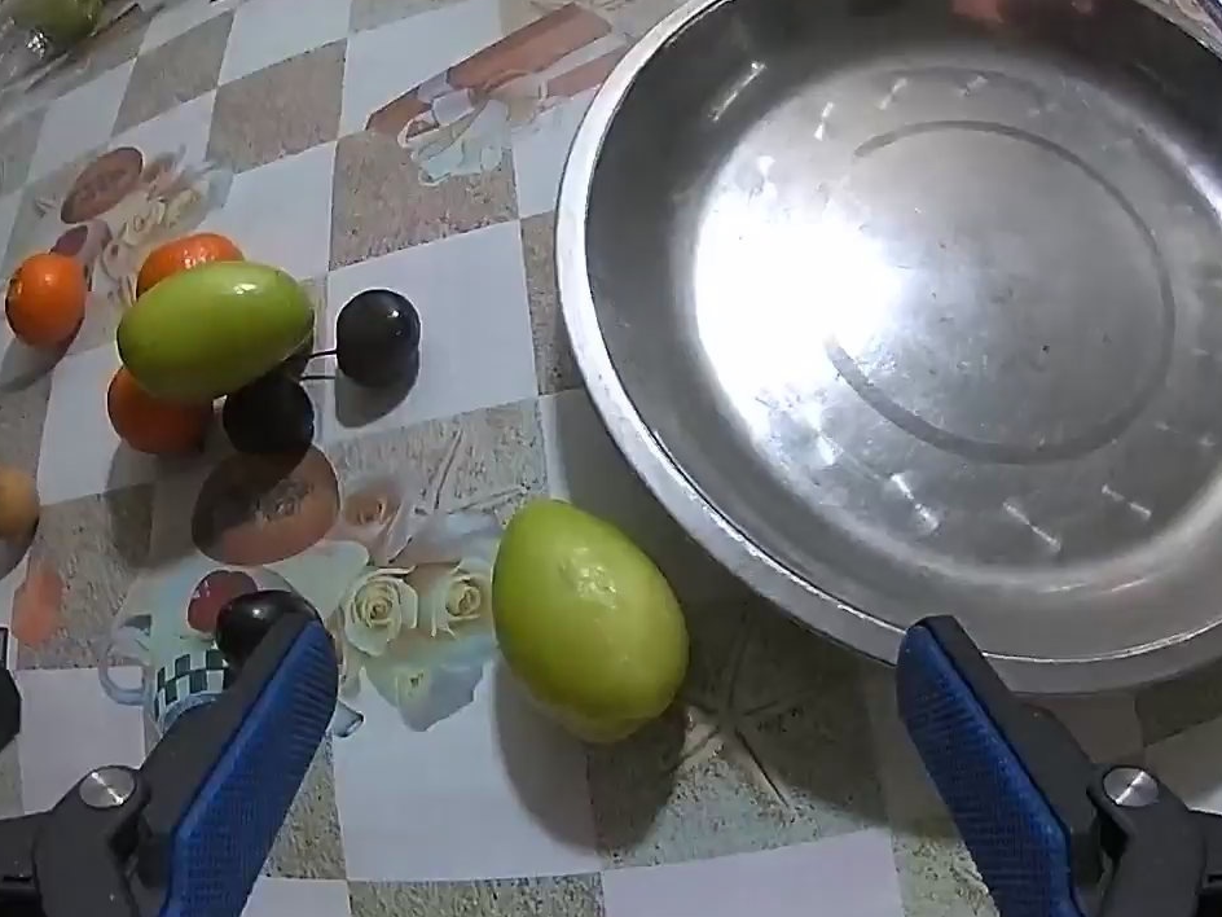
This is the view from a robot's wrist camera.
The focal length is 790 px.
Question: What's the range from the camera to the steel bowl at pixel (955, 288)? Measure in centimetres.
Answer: 20.3 cm

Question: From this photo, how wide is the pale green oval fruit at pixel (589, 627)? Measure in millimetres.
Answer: 51 mm

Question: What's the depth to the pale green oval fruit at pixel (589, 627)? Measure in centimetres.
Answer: 15.4 cm

